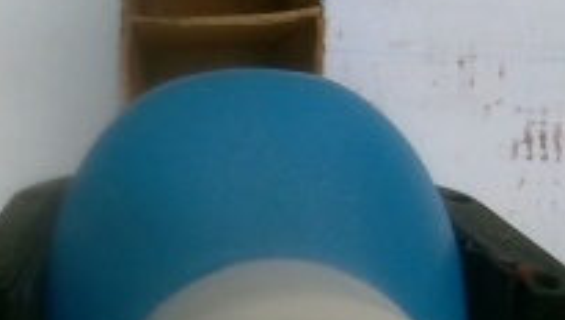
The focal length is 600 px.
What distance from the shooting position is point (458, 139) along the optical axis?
1.592 ft

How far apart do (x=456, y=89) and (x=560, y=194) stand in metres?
0.12

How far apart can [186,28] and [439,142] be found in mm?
240

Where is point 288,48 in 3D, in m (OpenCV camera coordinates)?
(0.002, -0.067, 0.368)

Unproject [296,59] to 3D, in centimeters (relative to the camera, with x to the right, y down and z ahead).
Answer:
(0.6, -5.7, 34.7)

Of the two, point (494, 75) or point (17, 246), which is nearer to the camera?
point (17, 246)

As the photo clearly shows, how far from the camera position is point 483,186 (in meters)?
0.49

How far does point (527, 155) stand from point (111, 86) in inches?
12.79

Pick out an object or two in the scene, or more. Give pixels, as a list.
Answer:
- blue bottle (249, 213)

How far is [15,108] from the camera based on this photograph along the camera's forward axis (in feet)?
1.48

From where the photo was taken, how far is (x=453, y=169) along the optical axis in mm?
485

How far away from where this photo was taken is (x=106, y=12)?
0.46 metres

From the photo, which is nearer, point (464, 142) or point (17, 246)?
point (17, 246)

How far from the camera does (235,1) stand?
456mm

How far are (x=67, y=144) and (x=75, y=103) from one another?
33 mm

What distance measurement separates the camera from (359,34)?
0.47 m

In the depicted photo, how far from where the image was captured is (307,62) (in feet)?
1.05
